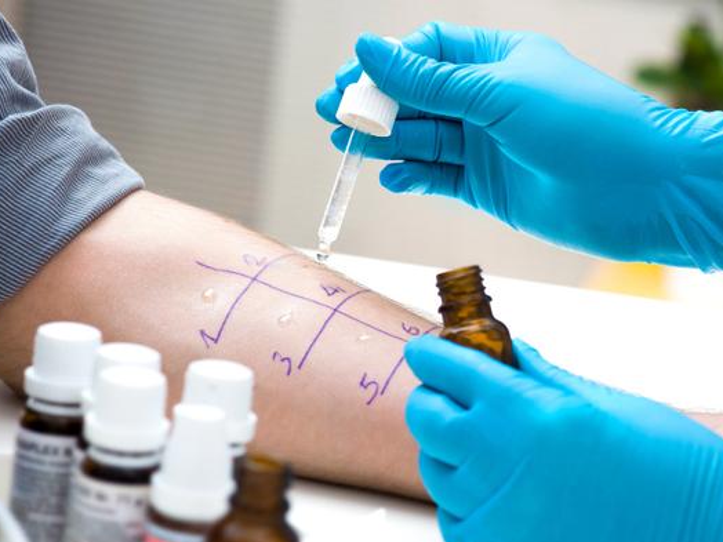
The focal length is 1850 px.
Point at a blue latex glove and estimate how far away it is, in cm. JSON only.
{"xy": [577, 152], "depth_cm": 77.2}
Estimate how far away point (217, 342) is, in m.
0.700
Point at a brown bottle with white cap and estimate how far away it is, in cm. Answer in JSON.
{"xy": [51, 432], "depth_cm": 54.3}
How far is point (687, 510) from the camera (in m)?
0.611
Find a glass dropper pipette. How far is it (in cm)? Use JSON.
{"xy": [360, 124], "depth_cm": 76.0}
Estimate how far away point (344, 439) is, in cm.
69.1
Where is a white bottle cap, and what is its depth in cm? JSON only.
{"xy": [195, 466], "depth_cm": 51.1}
